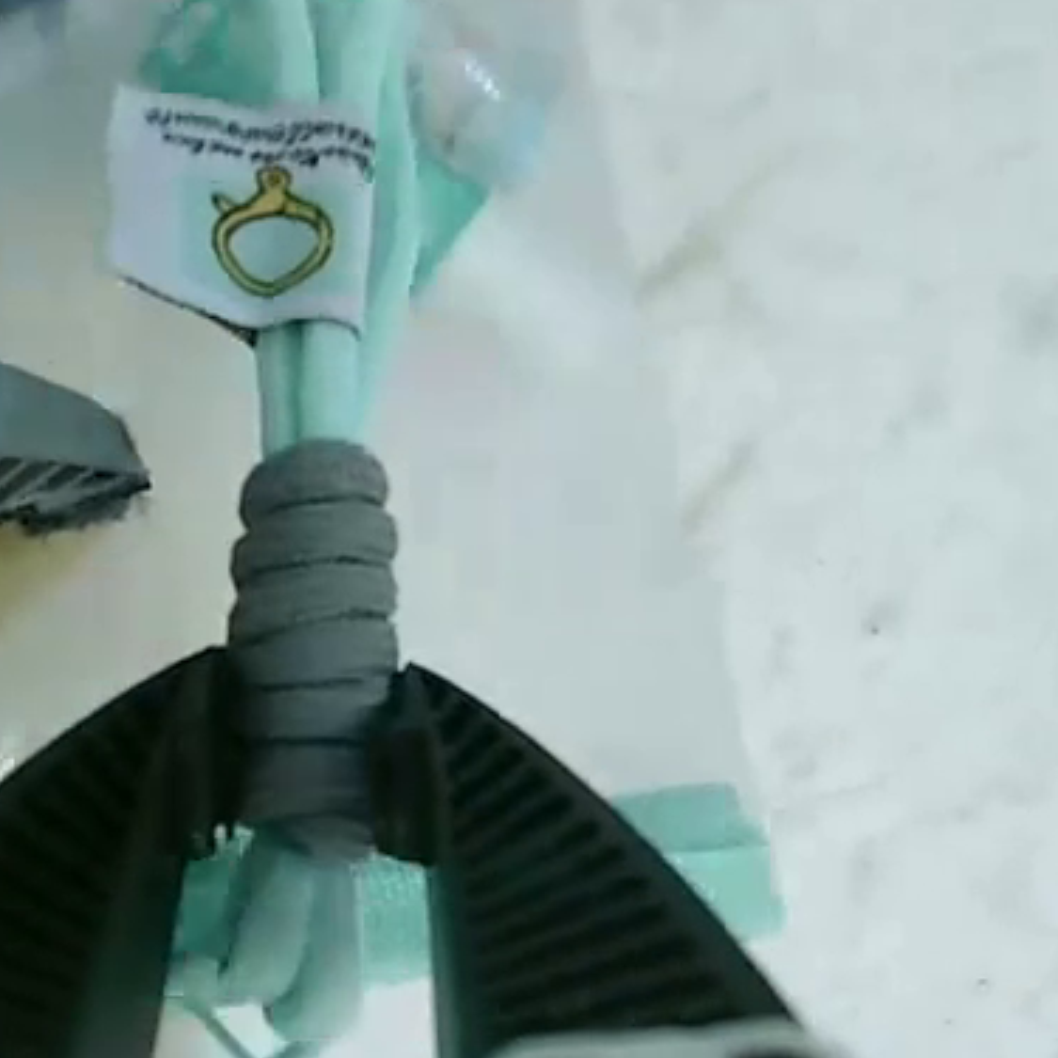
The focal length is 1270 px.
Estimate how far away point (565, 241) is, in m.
0.235
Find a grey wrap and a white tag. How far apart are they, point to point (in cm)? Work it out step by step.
Grey wrap: at (314, 653), depth ≈ 12.8 cm
White tag: at (241, 204), depth ≈ 14.0 cm
Offset in the image plane ≈ 4.9 cm
Depth offset = 14.0 − 12.8 = 1.2 cm
Distance = √(offset in the image plane² + depth offset²) = √(4.9² + 1.2²) = 5.0 cm
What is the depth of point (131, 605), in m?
0.248
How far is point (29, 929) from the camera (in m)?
0.092
